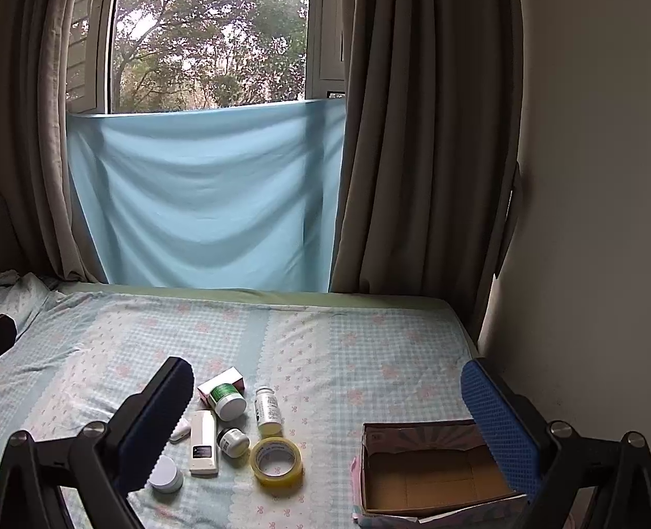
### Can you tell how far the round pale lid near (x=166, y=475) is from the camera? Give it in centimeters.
43.9

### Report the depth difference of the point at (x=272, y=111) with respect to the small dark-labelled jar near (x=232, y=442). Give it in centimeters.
50.0

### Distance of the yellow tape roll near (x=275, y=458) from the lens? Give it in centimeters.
53.4

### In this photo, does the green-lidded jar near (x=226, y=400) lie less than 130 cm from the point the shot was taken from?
yep

